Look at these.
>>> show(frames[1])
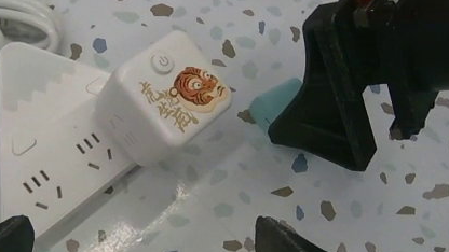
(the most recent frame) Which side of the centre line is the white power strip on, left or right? left
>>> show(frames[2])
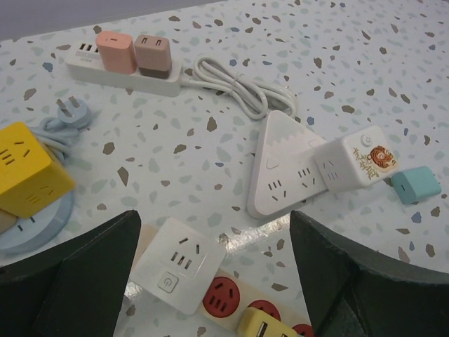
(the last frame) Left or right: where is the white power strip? left
